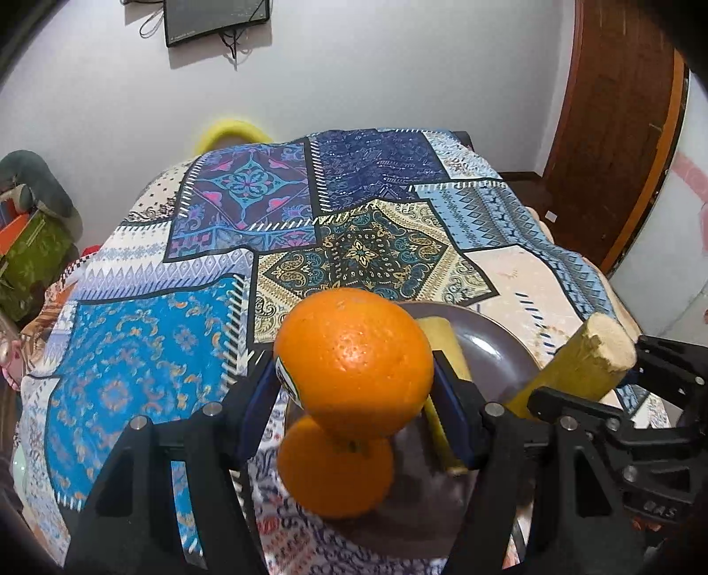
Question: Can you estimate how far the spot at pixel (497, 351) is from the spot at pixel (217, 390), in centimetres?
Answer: roughly 21.8 centimetres

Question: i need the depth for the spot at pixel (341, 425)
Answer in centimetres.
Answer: Roughly 8.5 centimetres.

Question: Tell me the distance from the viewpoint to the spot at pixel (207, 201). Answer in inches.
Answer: 12.4 inches, roughly.

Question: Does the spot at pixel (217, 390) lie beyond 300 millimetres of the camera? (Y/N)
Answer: N

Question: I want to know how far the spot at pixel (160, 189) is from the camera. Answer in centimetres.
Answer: The depth is 31.2 centimetres.

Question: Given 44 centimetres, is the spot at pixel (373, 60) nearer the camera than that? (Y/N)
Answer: N

